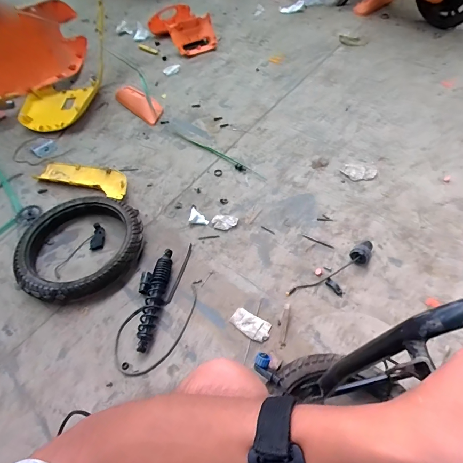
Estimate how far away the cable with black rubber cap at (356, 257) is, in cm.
91.1
